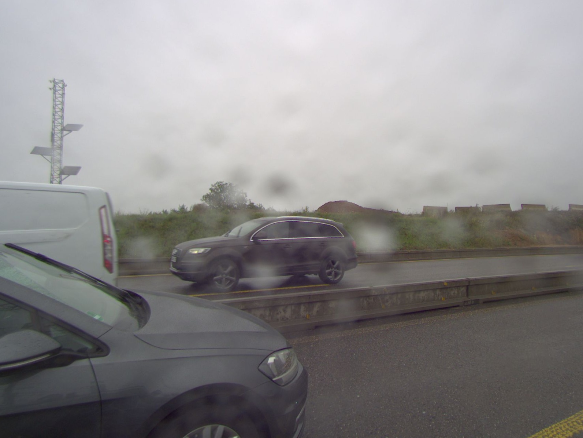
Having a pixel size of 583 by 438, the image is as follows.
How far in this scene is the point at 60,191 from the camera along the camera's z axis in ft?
15.0

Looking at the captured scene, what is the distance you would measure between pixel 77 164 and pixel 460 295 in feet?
22.6

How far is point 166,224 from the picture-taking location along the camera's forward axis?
5.13 metres

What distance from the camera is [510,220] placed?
3645 centimetres

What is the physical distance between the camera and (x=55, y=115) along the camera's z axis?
445 cm

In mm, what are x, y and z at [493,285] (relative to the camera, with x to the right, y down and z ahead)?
(4330, 1373, 7690)

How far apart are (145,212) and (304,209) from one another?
21.3 meters

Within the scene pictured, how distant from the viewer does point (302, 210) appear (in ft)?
84.4

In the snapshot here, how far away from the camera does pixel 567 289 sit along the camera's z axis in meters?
7.52

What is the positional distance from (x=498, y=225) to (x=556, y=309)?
2978cm

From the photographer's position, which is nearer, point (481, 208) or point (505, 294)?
point (505, 294)

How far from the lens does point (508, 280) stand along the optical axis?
26.0 feet

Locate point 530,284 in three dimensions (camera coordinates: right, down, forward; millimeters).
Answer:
(5427, 1419, 8153)

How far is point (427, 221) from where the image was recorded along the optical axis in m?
30.0

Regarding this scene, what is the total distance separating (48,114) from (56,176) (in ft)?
2.37

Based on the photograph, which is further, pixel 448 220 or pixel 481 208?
pixel 481 208

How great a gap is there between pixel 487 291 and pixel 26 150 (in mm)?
8285

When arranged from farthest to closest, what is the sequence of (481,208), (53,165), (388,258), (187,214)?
(481,208) > (388,258) > (187,214) > (53,165)

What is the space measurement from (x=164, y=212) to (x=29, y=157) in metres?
1.68

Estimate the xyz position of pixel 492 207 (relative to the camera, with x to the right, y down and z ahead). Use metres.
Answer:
(22.73, -1.28, 40.69)

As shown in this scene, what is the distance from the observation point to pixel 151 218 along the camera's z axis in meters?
5.05

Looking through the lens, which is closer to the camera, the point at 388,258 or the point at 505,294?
the point at 505,294

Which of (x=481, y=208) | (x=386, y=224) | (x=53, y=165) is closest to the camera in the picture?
(x=53, y=165)
